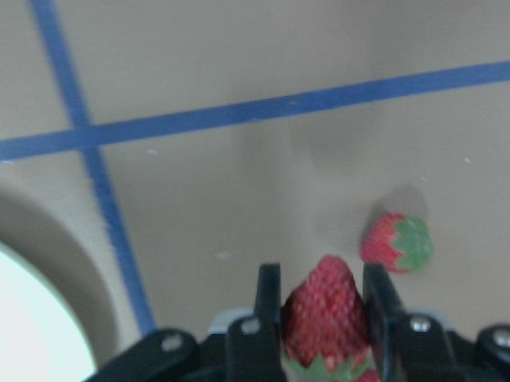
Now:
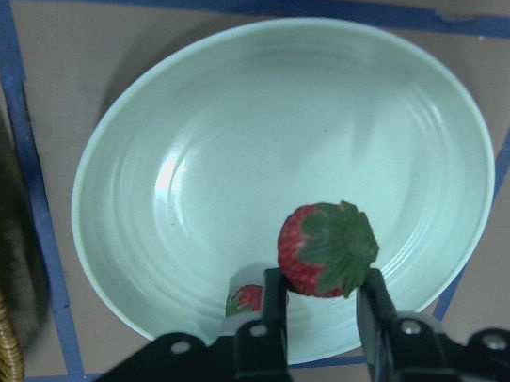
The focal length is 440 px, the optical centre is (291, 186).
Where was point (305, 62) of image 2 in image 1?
out of view
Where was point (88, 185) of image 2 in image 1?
out of view
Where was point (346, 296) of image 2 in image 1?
moved
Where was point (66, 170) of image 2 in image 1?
out of view
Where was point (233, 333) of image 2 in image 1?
on the gripper
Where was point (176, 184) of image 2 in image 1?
out of view
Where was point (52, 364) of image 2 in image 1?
out of view
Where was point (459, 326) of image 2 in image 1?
out of view
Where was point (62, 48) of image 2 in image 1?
out of view
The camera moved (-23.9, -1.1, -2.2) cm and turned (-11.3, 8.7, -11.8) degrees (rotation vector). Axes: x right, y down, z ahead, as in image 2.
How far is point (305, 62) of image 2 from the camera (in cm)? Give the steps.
Match in image 1: out of view, so can't triangulate
Estimated depth ≈ 17.8 cm
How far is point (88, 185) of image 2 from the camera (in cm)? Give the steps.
Match in image 1: out of view, so can't triangulate
Estimated depth ≈ 17.9 cm
